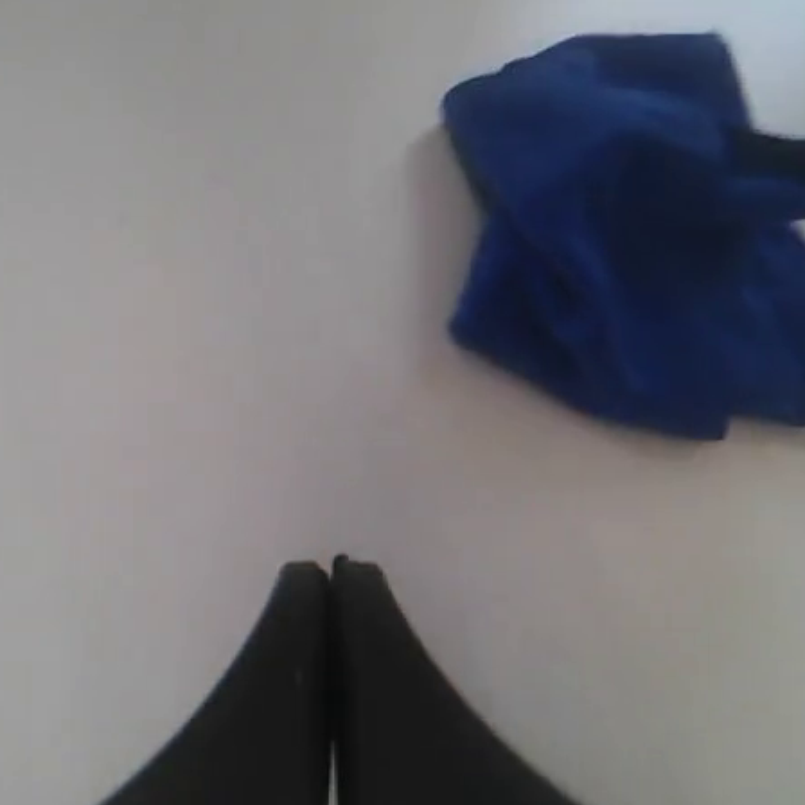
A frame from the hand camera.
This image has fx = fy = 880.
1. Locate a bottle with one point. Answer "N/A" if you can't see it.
N/A
